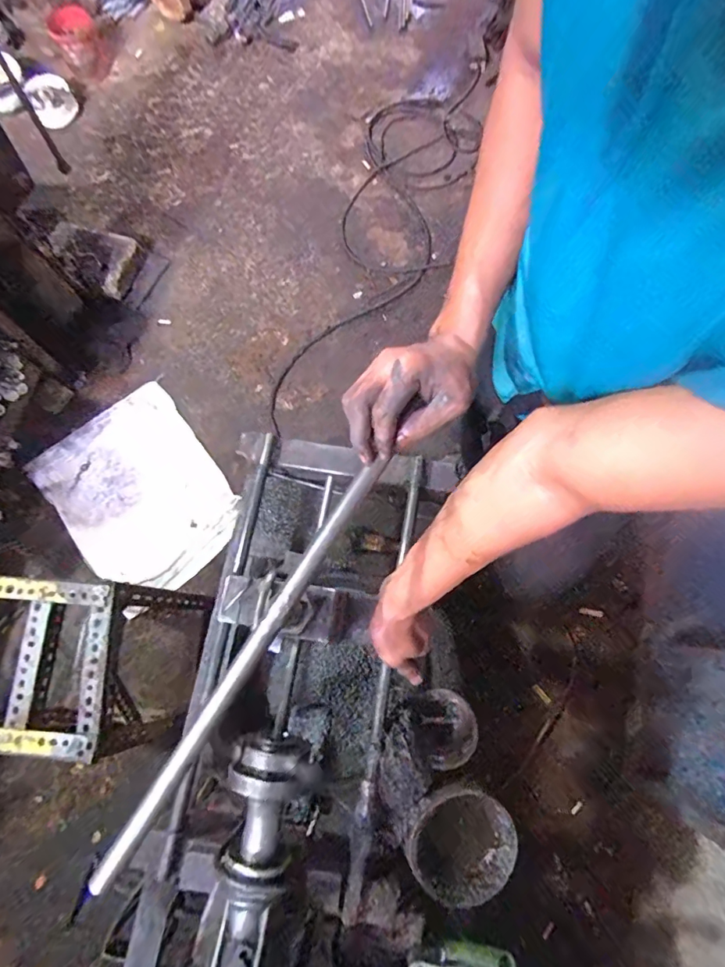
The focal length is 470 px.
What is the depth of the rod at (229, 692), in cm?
38.5
